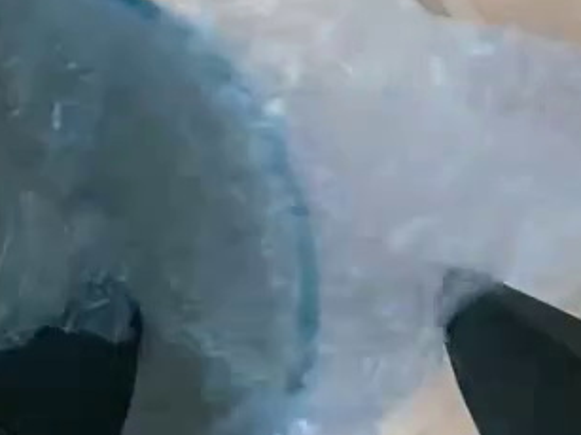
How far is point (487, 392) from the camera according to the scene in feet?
0.311

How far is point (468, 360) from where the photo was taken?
0.100 m

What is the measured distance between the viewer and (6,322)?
0.280 ft

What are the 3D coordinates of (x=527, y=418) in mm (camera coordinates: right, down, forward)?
(31, 26, 85)

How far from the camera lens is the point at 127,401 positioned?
9.3cm

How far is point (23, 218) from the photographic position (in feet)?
0.289

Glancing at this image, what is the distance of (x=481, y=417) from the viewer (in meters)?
0.097

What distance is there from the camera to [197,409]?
3.76 inches

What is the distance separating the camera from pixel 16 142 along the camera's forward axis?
88 mm

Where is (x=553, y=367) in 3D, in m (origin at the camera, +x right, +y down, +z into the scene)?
(0.032, 0.018, 0.079)

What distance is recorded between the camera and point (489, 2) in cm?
18.7
